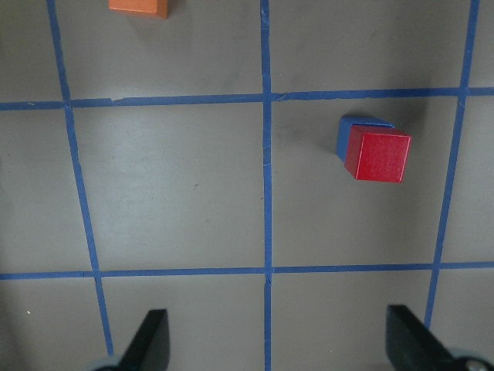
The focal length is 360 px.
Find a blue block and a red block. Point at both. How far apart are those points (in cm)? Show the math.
Blue block: pixel (347, 121), depth: about 41.2 cm
Red block: pixel (378, 148), depth: about 35.8 cm
Difference in the image plane: about 4.0 cm
Depth difference = 41.2 - 35.8 = 5.4 cm
Straight-line distance = sqrt(difference in the image plane^2 + depth difference^2) = sqrt(4.0^2 + 5.4^2) = 6.7 cm
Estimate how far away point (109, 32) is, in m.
0.41
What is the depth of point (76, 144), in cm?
45.3
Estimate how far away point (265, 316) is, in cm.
53.5
